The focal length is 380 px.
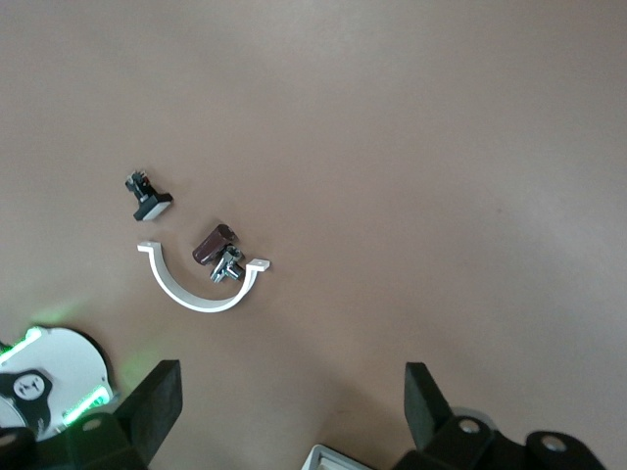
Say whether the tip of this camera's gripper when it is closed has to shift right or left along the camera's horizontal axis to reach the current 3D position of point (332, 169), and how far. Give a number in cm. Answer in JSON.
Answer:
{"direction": "right", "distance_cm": 3.0}

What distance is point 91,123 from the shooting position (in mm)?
528

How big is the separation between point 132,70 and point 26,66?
0.164 metres

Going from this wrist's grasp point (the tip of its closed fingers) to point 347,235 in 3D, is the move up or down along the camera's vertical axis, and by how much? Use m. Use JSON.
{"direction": "up", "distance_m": 0.067}

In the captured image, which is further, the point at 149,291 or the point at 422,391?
the point at 149,291

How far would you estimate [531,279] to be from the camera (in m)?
0.469

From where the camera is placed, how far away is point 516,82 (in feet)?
1.328

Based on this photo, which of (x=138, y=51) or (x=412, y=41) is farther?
(x=138, y=51)

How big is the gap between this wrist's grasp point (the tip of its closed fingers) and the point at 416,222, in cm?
35.1

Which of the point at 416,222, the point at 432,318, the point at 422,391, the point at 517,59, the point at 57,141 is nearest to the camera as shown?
the point at 422,391

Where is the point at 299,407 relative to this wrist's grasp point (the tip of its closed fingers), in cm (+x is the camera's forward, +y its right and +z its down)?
(44.8, -1.8, 21.1)

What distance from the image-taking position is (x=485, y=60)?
40.4cm

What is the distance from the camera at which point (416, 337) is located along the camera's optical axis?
1.731 ft

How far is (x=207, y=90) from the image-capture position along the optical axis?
479 millimetres

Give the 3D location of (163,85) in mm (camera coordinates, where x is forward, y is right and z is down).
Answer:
(489, -199, -199)

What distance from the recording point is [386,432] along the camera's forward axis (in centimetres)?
59.2

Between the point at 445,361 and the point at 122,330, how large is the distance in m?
0.520

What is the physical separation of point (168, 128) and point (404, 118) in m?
0.308

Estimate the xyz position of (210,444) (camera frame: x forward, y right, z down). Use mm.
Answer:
(684, -193, 372)

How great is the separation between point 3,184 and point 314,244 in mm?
507

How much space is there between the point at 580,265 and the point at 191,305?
20.51 inches

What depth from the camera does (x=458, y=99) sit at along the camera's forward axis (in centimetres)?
42.2

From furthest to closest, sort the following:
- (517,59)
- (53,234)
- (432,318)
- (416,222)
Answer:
(53,234) > (432,318) > (416,222) > (517,59)

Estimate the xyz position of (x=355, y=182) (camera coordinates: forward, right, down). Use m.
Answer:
(0.477, 0.048, -0.071)

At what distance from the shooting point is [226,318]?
58.5cm

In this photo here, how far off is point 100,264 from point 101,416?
0.571 meters

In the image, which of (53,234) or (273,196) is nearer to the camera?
(273,196)
